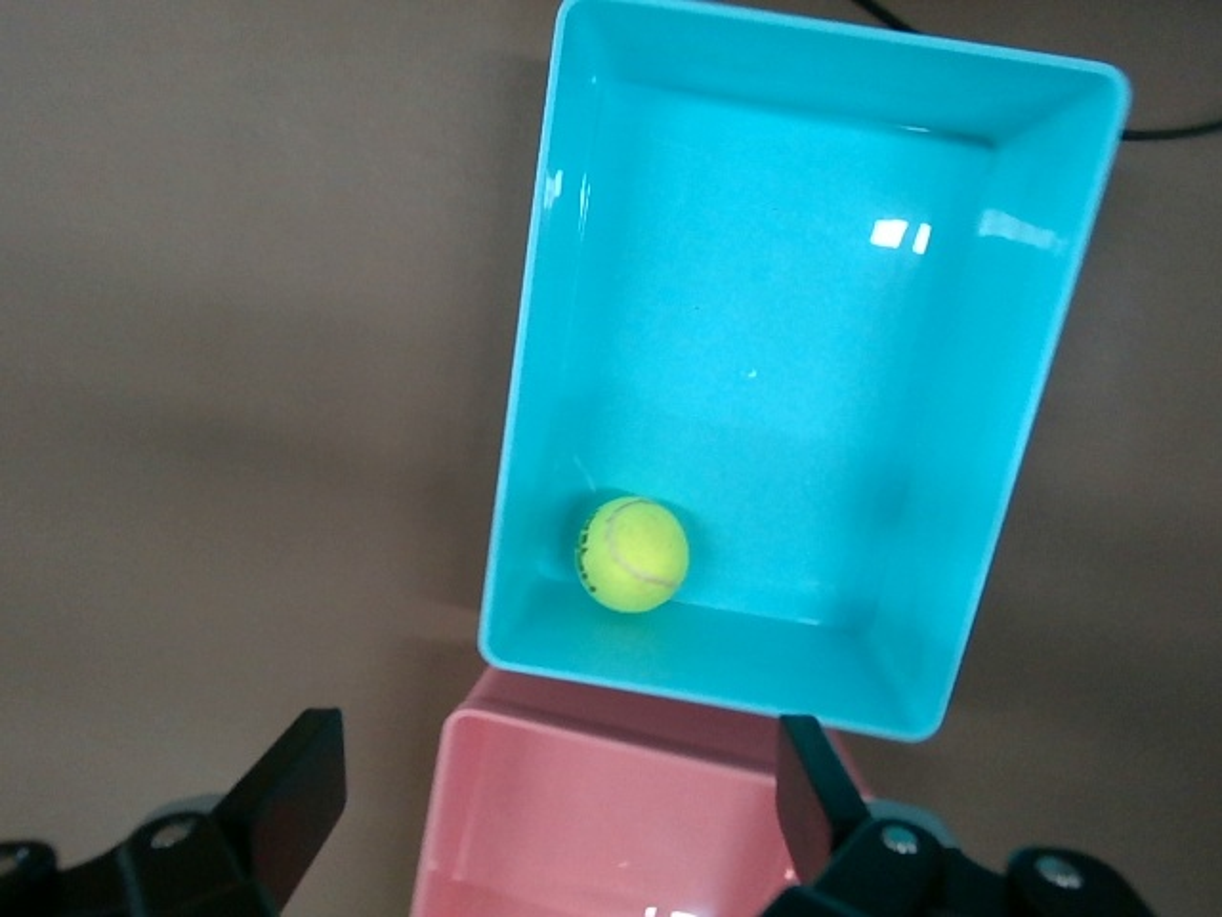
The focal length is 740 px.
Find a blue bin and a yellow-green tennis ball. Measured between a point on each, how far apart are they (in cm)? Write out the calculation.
Blue bin: pixel (812, 230), depth ≈ 41.4 cm
Yellow-green tennis ball: pixel (631, 545), depth ≈ 40.7 cm
Gap across the image ≈ 20.4 cm
Depth gap = 41.4 − 40.7 = 0.7 cm
Distance = √(gap across the image² + depth gap²) = √(20.4² + 0.7²) = 20.4 cm
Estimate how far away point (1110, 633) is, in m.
0.457
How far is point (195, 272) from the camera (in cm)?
44.2
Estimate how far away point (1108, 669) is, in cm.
46.3
